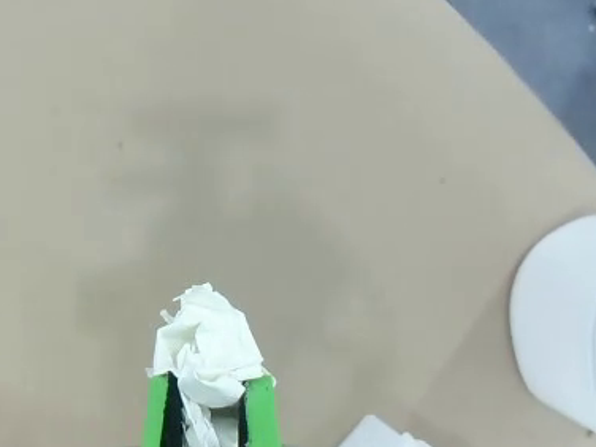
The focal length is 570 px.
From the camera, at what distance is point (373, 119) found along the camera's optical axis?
0.345m

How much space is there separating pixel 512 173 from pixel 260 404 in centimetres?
29.6

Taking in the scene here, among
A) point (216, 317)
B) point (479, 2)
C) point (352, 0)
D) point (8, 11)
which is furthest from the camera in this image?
point (479, 2)

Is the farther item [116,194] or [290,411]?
[290,411]

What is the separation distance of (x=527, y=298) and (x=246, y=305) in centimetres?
17.9

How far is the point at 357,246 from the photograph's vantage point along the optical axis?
0.346 meters

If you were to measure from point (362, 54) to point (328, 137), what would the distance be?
56mm

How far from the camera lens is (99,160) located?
1.021ft

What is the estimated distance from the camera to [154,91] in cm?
31.7

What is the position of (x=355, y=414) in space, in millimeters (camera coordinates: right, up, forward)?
(39, -120, 352)

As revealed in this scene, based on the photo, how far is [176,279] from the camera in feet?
1.063

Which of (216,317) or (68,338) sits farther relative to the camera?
(68,338)

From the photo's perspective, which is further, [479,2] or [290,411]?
[479,2]

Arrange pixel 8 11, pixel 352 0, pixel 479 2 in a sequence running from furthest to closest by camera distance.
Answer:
pixel 479 2
pixel 352 0
pixel 8 11

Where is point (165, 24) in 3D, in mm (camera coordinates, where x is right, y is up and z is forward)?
(-74, 116, 316)

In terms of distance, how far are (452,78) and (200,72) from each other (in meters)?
0.159

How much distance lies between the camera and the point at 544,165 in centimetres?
37.4

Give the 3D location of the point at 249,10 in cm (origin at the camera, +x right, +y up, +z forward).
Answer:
(-2.6, 12.7, 32.6)

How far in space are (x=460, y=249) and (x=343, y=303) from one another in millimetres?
85

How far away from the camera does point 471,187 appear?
0.362 meters

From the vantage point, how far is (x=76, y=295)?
0.311m

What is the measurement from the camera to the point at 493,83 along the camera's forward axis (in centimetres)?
36.3

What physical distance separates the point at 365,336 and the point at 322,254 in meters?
0.059
